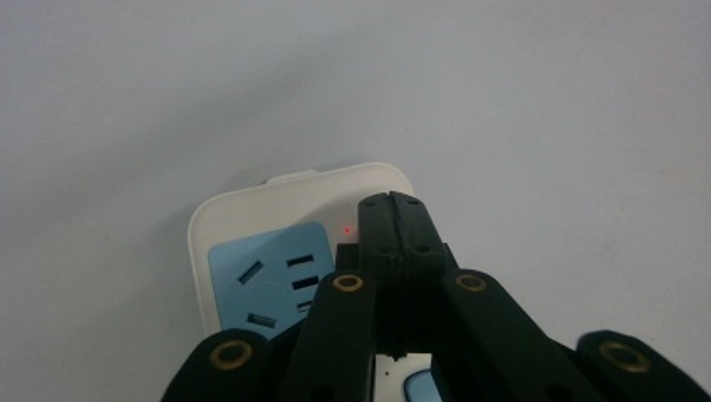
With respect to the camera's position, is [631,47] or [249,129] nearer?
[249,129]

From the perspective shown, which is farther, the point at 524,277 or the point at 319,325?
the point at 524,277

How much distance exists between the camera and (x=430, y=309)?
0.08 m

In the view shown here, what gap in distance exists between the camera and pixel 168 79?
14.3 centimetres

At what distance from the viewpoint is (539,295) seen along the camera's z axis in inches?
5.70

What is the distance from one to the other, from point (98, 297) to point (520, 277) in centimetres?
15.5

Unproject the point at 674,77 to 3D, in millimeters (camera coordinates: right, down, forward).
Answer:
(164, -63, 184)

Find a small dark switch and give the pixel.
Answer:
[342, 250]

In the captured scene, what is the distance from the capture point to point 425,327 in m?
0.08

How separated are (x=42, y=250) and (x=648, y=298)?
23.3 centimetres

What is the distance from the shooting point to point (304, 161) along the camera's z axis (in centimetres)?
14.4

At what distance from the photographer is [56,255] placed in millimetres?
122

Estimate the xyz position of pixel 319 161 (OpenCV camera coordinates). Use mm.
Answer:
(-14, -15, 145)

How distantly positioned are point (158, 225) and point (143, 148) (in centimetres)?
3.0

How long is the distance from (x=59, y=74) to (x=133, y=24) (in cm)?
3.4

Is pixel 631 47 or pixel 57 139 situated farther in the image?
pixel 631 47

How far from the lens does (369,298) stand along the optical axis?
0.07 m

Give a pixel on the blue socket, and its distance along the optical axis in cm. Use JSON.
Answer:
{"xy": [270, 278], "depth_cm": 10.3}

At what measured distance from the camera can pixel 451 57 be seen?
0.545 ft
